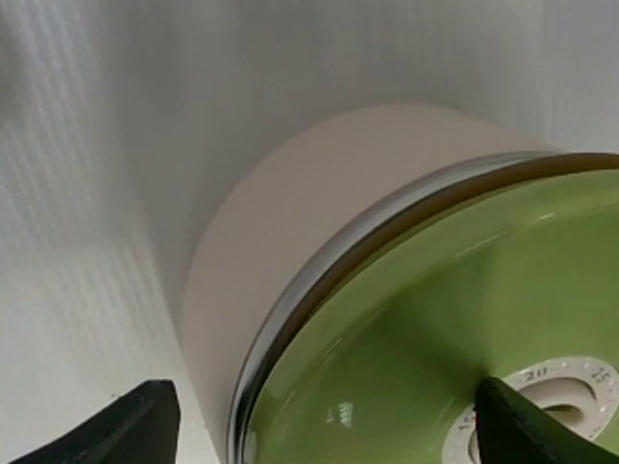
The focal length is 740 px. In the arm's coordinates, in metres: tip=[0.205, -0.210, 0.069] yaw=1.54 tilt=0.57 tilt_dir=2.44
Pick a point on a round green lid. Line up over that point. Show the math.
Round green lid: at (618, 291)
Where the gripper would land: (320, 397)
Gap right in the image ≈ 0.053 m
Gap up in the image ≈ 0.023 m
Image right, in the arm's axes = (cos(yaw), sin(yaw)) = (cos(1.54), sin(1.54)) = (0.031, 1.000)
Image up, in the arm's axes = (-sin(yaw), cos(yaw)) = (-1.000, 0.031)
Move = gap right * image right + gap up * image up = 0.053 * (0.031, 1.000) + 0.023 * (-1.000, 0.031) = (-0.021, 0.054) m
Goal = tip + move = (0.205, -0.210) + (-0.021, 0.054) = (0.184, -0.156) m
Distance to move = sqrt((-0.021)^2 + 0.054^2) = 0.058 m
Already lined up (within 0.02 m)? 0.058 >= 0.02, so no
